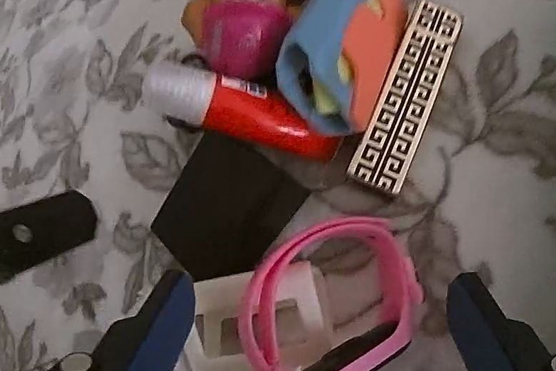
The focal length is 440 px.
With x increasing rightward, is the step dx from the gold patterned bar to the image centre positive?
no
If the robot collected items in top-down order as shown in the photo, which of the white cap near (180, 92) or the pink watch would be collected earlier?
the white cap
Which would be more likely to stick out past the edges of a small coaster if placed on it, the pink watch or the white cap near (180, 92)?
the pink watch
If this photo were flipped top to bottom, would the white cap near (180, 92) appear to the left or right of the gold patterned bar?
left
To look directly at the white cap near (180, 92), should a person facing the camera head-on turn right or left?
right
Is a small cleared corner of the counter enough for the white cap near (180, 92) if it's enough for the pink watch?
yes
